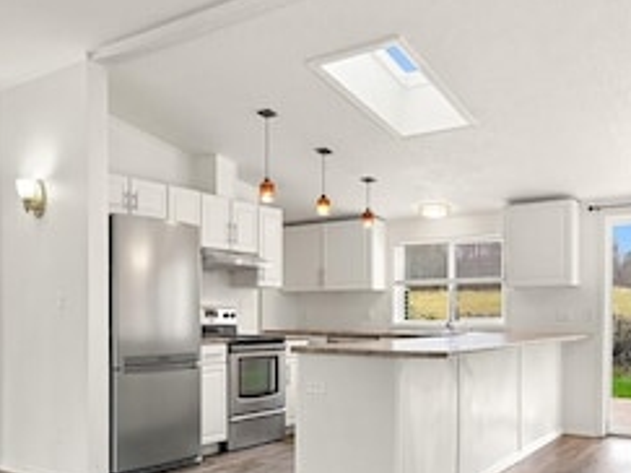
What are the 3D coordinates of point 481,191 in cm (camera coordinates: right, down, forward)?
(153, -39, 666)

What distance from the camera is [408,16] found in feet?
12.8

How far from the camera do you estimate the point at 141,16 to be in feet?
12.5

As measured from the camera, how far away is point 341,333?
22.1 ft

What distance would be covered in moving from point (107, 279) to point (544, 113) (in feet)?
10.5

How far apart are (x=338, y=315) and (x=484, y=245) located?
1.78 m

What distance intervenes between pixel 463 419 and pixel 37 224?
10.1ft

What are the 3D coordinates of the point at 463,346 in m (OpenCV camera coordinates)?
(0.84, 0.66, 4.03)

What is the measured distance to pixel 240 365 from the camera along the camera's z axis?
547 cm

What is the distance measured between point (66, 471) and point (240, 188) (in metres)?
3.31

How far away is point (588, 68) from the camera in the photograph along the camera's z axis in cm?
436

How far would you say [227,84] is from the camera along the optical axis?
15.9ft

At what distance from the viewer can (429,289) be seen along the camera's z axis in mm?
7649

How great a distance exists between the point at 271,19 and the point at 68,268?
198 cm

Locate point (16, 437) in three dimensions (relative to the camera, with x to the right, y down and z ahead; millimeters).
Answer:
(-2079, 1404, 4481)

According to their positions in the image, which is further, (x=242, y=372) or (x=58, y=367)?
(x=242, y=372)

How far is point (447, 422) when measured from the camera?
13.4ft

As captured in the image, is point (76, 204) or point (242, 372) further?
point (242, 372)

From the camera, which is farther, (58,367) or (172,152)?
(172,152)

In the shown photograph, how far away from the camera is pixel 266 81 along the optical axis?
478 centimetres

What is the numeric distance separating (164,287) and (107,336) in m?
0.59
